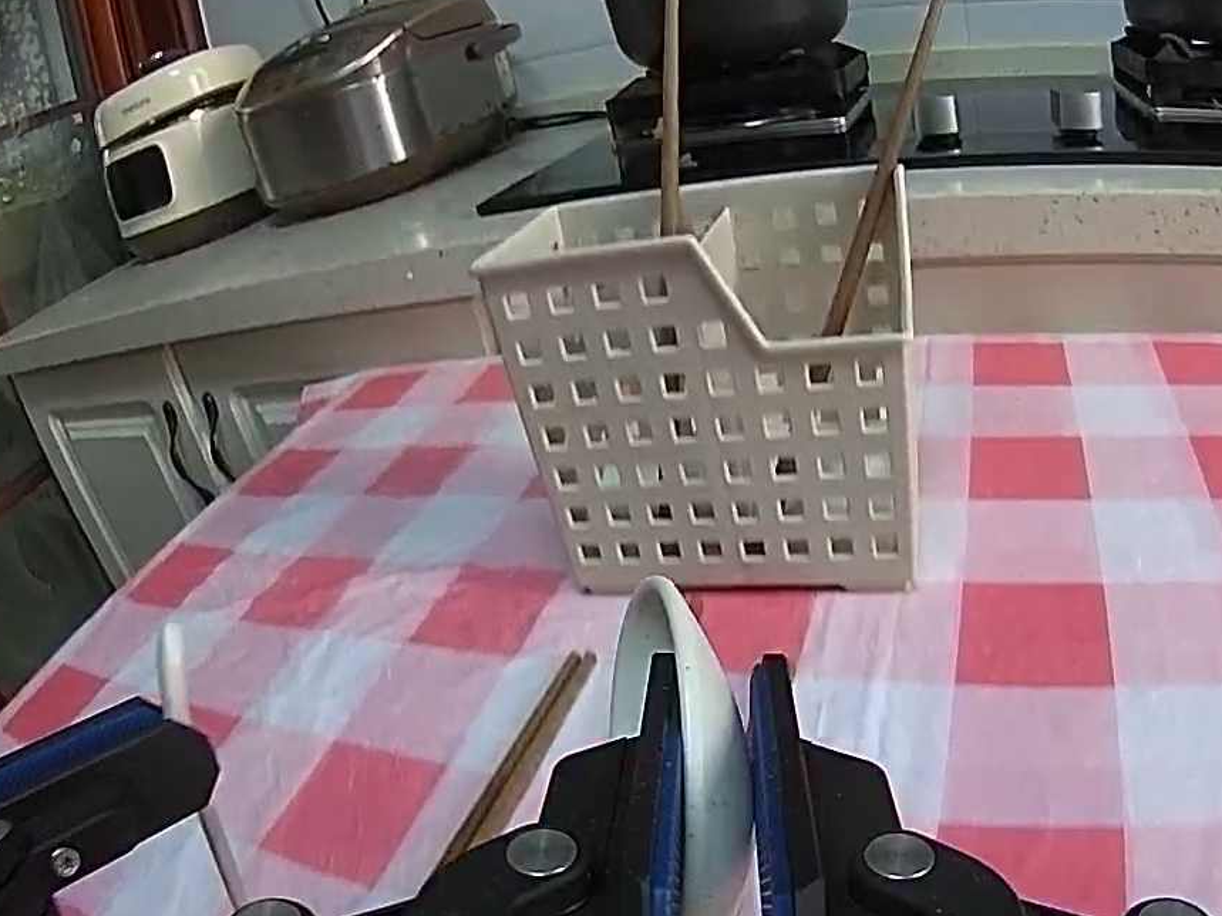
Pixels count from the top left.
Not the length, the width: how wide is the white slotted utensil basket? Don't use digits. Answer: fourteen centimetres
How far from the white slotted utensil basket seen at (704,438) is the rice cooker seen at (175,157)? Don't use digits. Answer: ninety-four centimetres
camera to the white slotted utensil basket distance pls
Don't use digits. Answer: thirty-two centimetres
